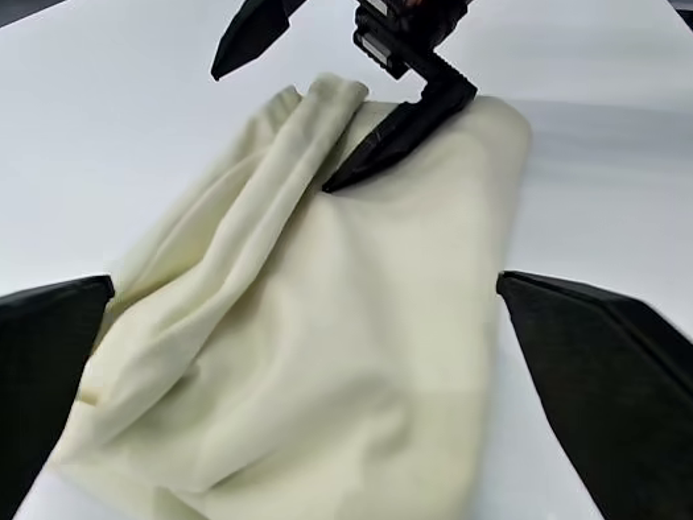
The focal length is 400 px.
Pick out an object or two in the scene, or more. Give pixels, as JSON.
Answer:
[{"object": "shirt", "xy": [349, 338]}]

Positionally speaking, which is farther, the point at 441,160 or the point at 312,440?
the point at 441,160

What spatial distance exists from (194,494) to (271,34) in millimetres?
236

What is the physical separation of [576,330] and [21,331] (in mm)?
96

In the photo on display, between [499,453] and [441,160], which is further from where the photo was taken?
[441,160]

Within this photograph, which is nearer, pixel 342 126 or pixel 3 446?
pixel 3 446

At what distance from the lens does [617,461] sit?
0.206ft

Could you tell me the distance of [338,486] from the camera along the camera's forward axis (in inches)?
4.40

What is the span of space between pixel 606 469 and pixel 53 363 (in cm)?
10.0

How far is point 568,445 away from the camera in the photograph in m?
0.073

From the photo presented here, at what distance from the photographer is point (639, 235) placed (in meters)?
0.203

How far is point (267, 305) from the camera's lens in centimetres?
14.0

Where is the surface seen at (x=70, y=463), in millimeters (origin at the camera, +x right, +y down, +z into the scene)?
(-83, 62, 116)

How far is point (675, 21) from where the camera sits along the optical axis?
1.329ft

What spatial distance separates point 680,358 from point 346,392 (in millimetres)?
83

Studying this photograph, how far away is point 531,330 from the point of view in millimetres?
86

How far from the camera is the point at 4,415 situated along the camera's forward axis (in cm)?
6.1

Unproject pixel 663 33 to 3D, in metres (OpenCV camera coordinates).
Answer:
(0.292, -0.208, 0.385)
